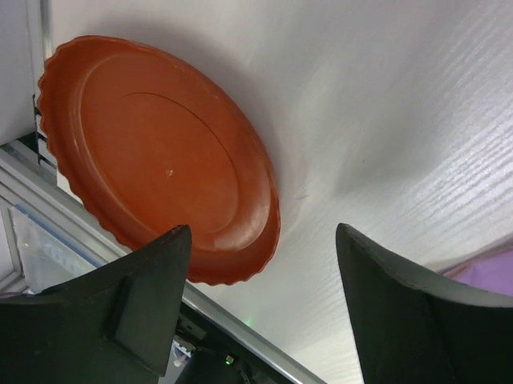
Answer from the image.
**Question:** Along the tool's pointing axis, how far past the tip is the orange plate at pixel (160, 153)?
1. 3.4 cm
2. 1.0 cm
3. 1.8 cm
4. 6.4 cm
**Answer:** 4.

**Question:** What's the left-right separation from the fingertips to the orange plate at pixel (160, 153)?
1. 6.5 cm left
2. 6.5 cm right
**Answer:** 1.

